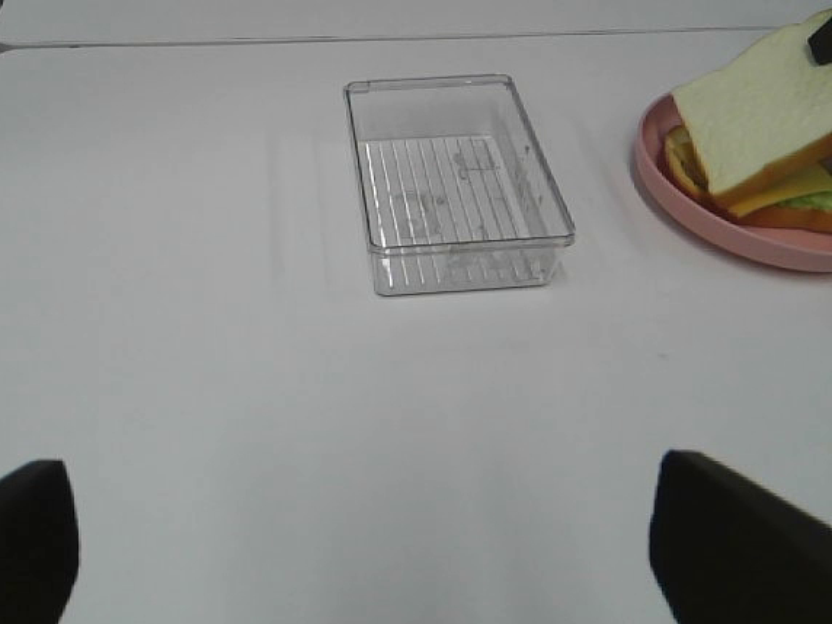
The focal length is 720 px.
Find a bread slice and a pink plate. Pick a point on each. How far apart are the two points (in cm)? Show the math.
Bread slice: at (755, 115), depth ≈ 50.8 cm
Pink plate: at (805, 250), depth ≈ 48.4 cm
Gap in the image plane ≈ 9.9 cm
Depth gap = 50.8 − 48.4 = 2.4 cm
Distance = √(gap in the image plane² + depth gap²) = √(9.9² + 2.4²) = 10.2 cm
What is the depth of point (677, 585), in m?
0.11
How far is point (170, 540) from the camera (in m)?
0.37
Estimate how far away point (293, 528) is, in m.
0.38
